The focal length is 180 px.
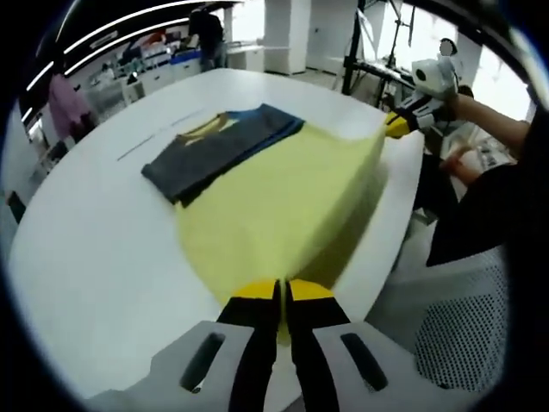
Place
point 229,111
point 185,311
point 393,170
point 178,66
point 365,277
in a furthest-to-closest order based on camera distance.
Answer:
point 178,66 → point 229,111 → point 393,170 → point 365,277 → point 185,311

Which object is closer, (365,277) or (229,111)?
(365,277)

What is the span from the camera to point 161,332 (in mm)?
141

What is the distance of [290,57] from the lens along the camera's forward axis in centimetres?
297.8

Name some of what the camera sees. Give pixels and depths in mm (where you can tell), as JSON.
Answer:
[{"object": "white table", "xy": [92, 249]}, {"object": "yellow garment", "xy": [282, 202], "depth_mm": 249}]

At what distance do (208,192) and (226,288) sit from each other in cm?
14.2

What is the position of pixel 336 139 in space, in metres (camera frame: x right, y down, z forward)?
(0.129, -0.139, 0.347)

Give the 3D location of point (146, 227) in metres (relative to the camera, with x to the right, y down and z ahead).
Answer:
(-0.194, 0.033, 0.224)

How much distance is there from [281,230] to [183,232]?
0.13m

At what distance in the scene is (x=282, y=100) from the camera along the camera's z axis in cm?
48.0

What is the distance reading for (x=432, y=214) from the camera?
744 millimetres

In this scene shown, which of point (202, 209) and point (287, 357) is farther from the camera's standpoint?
point (202, 209)

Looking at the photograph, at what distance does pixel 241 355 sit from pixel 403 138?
1.841ft

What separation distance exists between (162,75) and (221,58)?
77.9 centimetres

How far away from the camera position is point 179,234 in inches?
8.50

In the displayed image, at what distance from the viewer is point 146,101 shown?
59.6 cm

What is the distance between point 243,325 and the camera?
0.07m

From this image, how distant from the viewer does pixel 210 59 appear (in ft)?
5.26
